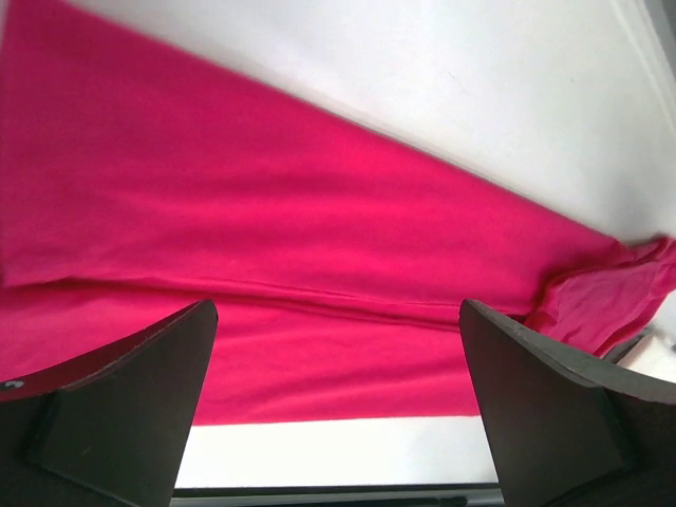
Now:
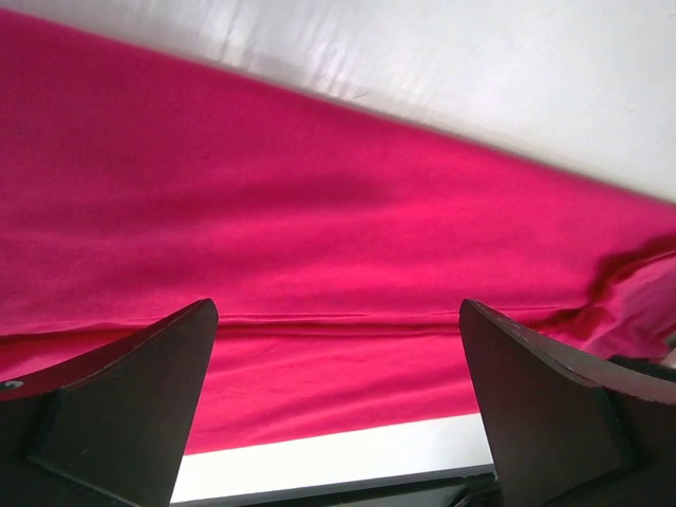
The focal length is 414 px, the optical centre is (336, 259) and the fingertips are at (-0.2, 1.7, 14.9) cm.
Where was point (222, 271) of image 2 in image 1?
[251, 242]
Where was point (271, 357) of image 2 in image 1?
[276, 328]
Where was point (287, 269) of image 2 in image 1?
[299, 247]
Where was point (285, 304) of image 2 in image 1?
[294, 278]
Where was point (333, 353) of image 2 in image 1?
[325, 332]
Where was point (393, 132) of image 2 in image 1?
[382, 144]
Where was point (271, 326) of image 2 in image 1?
[279, 299]
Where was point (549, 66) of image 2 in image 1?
[492, 108]
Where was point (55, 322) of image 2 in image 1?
[121, 270]
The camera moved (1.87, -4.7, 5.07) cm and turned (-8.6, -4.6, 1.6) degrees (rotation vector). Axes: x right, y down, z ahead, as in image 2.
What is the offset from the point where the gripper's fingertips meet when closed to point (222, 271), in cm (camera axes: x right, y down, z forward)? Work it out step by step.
Same point in image 1: (251, 242)
Lens distortion: small
Corrected for the turn = (251, 242) rotated by (8.6, 4.6, -1.6) degrees = (283, 181)
Parallax in y = 181 - 271 = -90 px
Pixels from centre = 181 - 259 = -78 px
Depth = (focal length * move down - pixels from centre * move ahead) / parallax = (414 * (-4.7) - (-78) * 5.07) / (-90) = (-1945.8 - (-395.46)) / (-90) = -1550.34 / (-90) = 17.2 cm
Right of the camera = (x - centre x) * depth / focal length = (222 - 336) * 17.2 / 414 = -4.7 cm
Down from the camera = (y - centre y) * depth / focal length = (271 - 259) * 17.2 / 414 = 0.5 cm
From the fingertips = (right, down, depth) - fingertips = (-4.7, 0.5, 17.2) - (-0.2, 1.7, 14.9) = (-4.5, -1.2, 2.3) cm
Would closing now pinch that exact spot? no
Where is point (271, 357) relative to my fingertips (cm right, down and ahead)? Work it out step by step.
Same point in image 1: (276, 328)
Lens distortion: small
Corrected for the turn = (276, 328) rotated by (8.6, 4.6, -1.6) degrees = (311, 266)
Parallax in y = 266 - 357 = -91 px
Pixels from centre = 266 - 259 = 7 px
Depth = (focal length * move down - pixels from centre * move ahead) / parallax = (414 * (-4.7) - 7 * 5.07) / (-91) = (-1945.8 - 35.49) / (-91) = -1981.29 / (-91) = 21.8 cm
Right of the camera = (x - centre x) * depth / focal length = (271 - 336) * 21.8 / 414 = -3.4 cm
Down from the camera = (y - centre y) * depth / focal length = (357 - 259) * 21.8 / 414 = 5.2 cm
From the fingertips = (right, down, depth) - fingertips = (-3.4, 5.2, 21.8) - (-0.2, 1.7, 14.9) = (-3.2, 3.5, 6.9) cm
Would closing now pinch that exact spot? no
